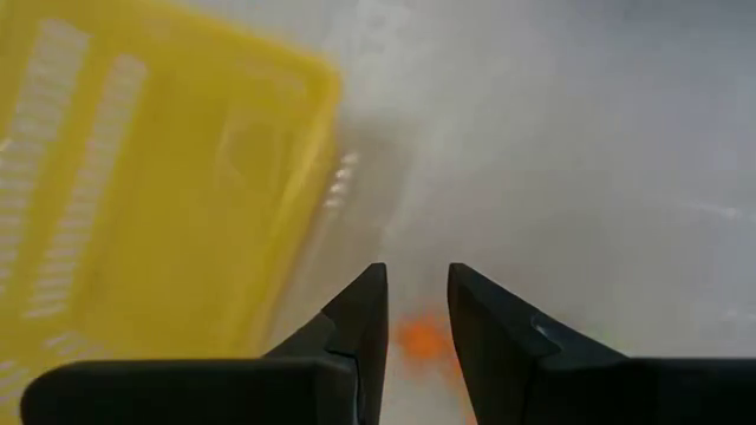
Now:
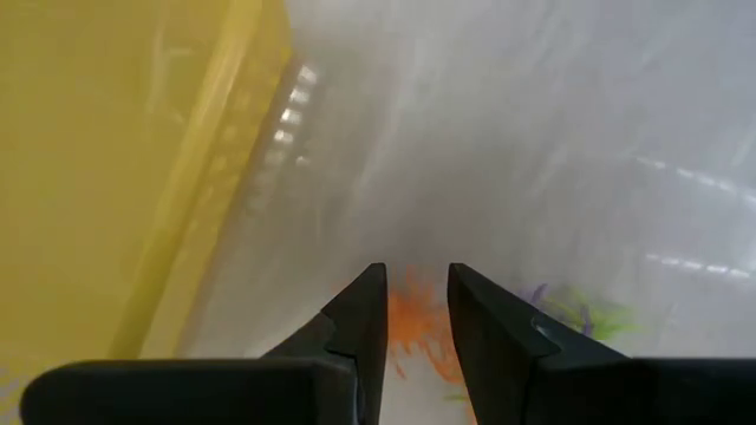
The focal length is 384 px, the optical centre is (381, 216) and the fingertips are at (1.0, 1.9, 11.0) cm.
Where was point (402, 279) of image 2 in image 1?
[423, 306]
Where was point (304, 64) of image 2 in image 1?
[346, 150]
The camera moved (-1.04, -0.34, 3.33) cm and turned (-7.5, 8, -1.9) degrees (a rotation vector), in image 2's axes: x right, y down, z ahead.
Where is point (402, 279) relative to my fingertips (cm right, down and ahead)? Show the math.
In image 1: (423, 306)
Lens distortion: small
Corrected for the turn = (423, 306) rotated by (7.5, -8, 1.9) degrees = (367, 254)
Shift in x = 367 − 402 = -35 px
Pixels from centre = 367 − 381 = -14 px
Depth = (focal length × move right − pixels from centre × move ahead) / shift = (384 × (-1.04) − (-14) × 3.33) / (-35) = (-399.36 − (-46.62)) / (-35) = -352.74 / (-35) = 10.1 cm
Right of the camera = (x − centre x) × depth / focal length = (402 − 381) × 10.1 / 384 = 0.6 cm
Down from the camera = (y − centre y) × depth / focal length = (279 − 216) × 10.1 / 384 = 1.7 cm
From the fingertips = (right, down, depth) − fingertips = (0.6, 1.7, 10.1) − (1.0, 1.9, 11.0) = (-0.4, -0.2, -0.9) cm
If I closed now, would that point be between the fingertips? yes
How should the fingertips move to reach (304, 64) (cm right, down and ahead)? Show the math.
In image 1: (346, 150)
Lens distortion: small, but the point shifts too little to triangulate reliably
Estimated depth ≈ 10.1 cm
Right of the camera = (x − centre x) × depth / focal length = (304 − 381) × 10.1 / 384 = -2.0 cm
Down from the camera = (y − centre y) × depth / focal length = (64 − 216) × 10.1 / 384 = -4.0 cm
From the fingertips = (right, down, depth) − fingertips = (-2.0, -4.0, 10.1) − (1.0, 1.9, 11.0) = (-3.0, -5.9, -0.9) cm
If I closed now, would that point be between the fingertips? no
